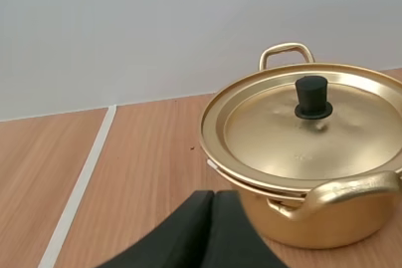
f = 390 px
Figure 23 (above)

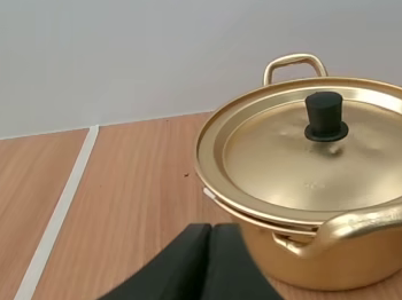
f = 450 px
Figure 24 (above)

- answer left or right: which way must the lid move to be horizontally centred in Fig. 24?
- Left.
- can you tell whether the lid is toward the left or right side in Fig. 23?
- Right.
